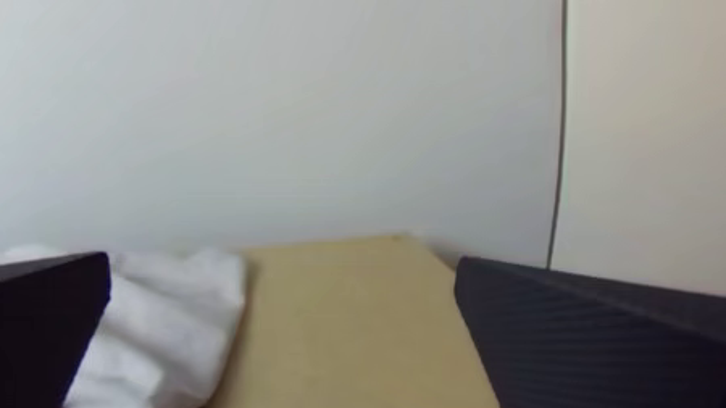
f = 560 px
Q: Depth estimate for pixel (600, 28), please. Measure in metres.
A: Approximately 0.686 m.
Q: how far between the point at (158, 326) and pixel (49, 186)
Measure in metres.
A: Approximately 0.252 m.
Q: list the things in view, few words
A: white cloth, tan surface, pale wall panels, dark gripper fingers
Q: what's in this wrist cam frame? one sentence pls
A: A crumpled white cloth lies on the left of a tan flat surface in front of pale walls or panels, with the dark gripper fingers at both sides.
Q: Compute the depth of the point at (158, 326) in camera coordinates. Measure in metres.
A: Approximately 0.385 m.
